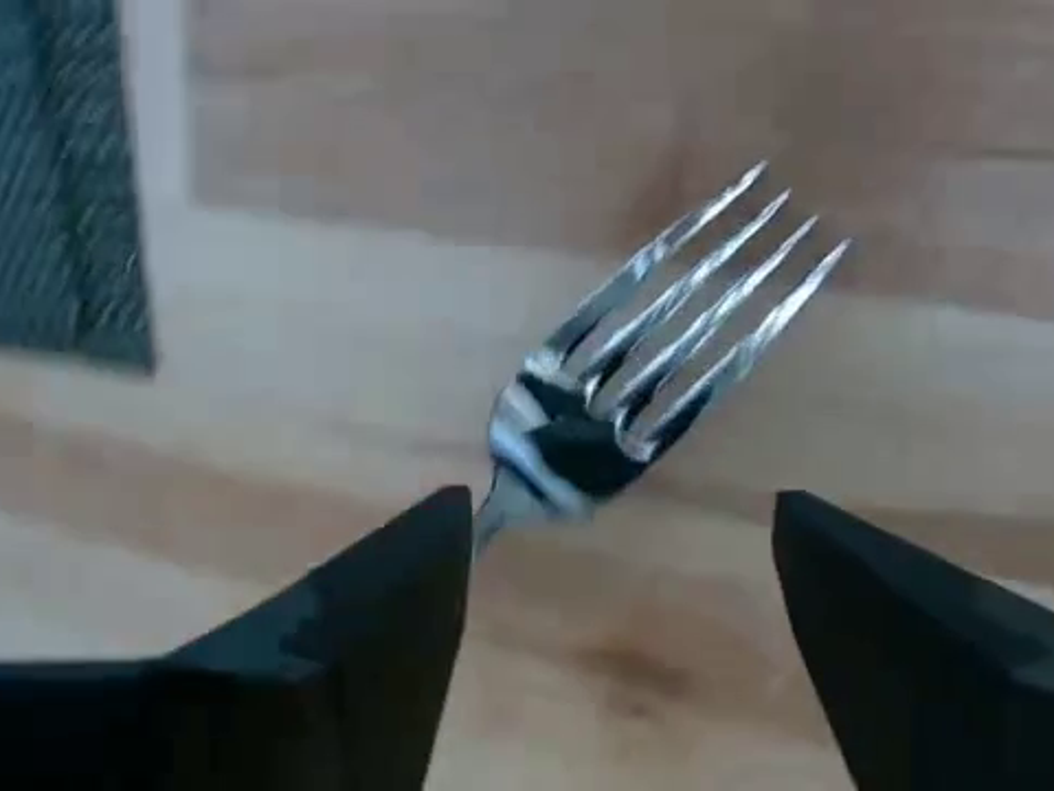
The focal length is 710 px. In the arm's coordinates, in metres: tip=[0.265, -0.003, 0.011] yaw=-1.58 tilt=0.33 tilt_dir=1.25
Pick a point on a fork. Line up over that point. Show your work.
Fork: pixel (657, 365)
Where the gripper would land: (657, 469)
Offset right in the image ≈ -0.001 m
Offset up in the image ≈ 0.019 m
Image right, in the arm's axes = (cos(yaw), sin(yaw)) = (cos(-1.58), sin(-1.58)) = (-0.009, -1.000)
Image up, in the arm's axes = (-sin(yaw), cos(yaw)) = (1.000, -0.009)
Move = offset right * image right + offset up * image up = -0.001 * (-0.009, -1.000) + 0.019 * (1.000, -0.009) = (0.019, 0.001) m
New position = tip + move = (0.265, -0.003) + (0.019, 0.001) = (0.284, -0.002) m
Distance to move = sqrt(0.019^2 + 0.001^2) = 0.019 m
Already lined up (within 0.02 m)? 0.019 < 0.02, so yes
